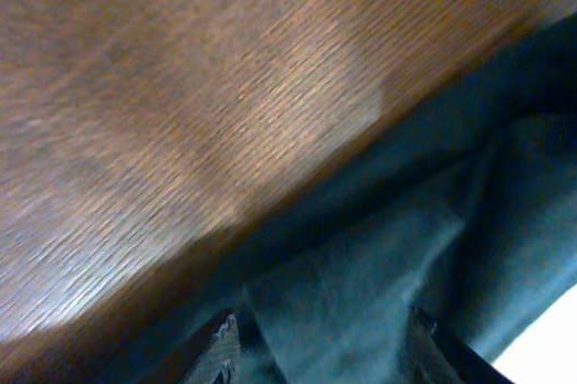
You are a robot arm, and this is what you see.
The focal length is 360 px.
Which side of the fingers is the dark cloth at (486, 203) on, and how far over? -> right: 6.8 cm
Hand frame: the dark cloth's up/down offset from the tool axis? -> up: 0.6 cm
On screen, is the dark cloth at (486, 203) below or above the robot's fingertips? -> above
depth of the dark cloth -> 14.8 cm
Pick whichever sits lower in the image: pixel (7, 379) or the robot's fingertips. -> pixel (7, 379)
